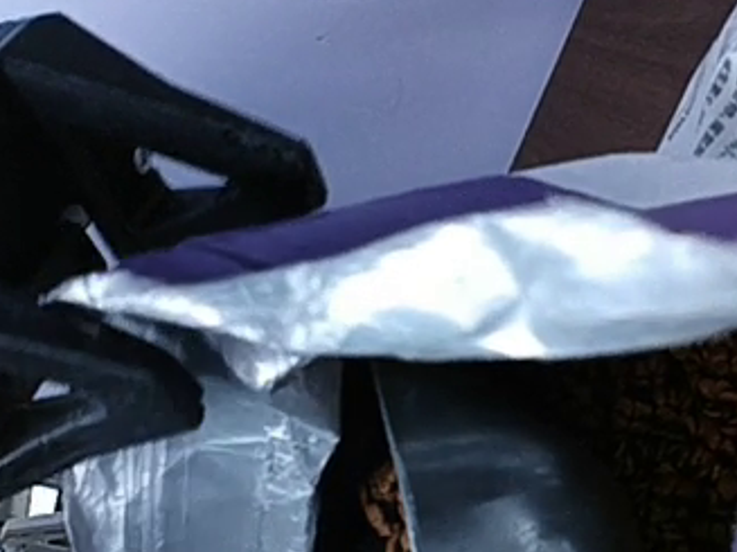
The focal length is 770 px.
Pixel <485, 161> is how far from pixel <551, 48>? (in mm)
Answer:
112 mm.
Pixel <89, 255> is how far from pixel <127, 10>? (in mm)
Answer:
448 mm.
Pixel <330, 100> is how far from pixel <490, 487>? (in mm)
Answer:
537 mm.
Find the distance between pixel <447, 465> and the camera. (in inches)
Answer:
4.3 in.
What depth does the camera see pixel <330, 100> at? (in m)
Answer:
0.615 m.
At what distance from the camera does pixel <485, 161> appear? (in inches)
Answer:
25.5 in.
